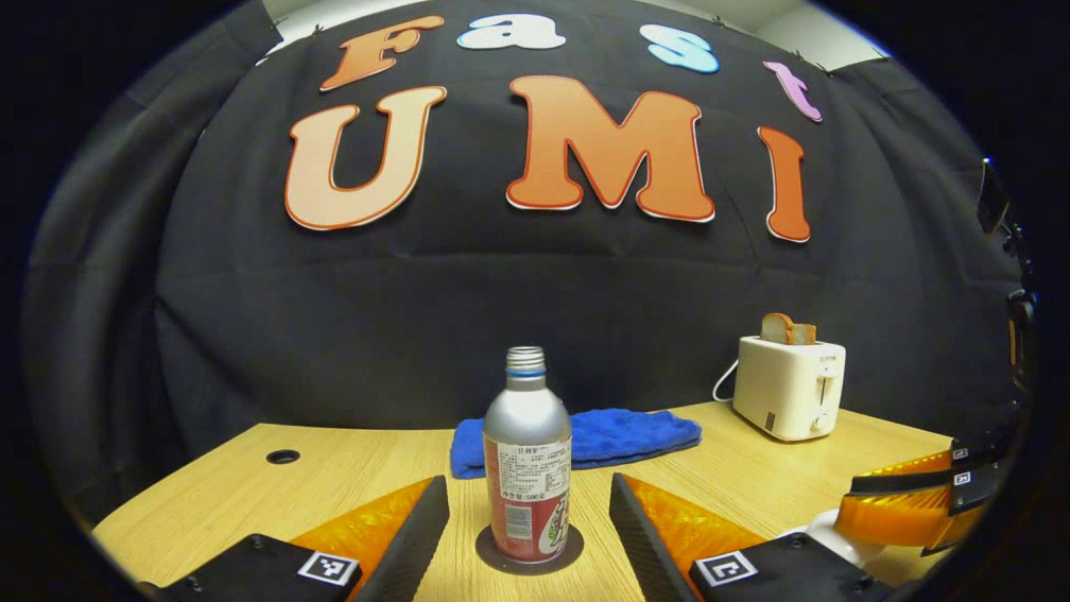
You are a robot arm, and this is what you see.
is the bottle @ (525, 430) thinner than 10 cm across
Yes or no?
Yes
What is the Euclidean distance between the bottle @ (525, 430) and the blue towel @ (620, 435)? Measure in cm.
Roughly 27.9 cm
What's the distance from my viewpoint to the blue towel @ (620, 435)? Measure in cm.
Roughly 42.4 cm
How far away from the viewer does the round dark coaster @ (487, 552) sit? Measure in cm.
Roughly 22.2 cm
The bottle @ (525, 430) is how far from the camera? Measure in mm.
Roughly 193 mm
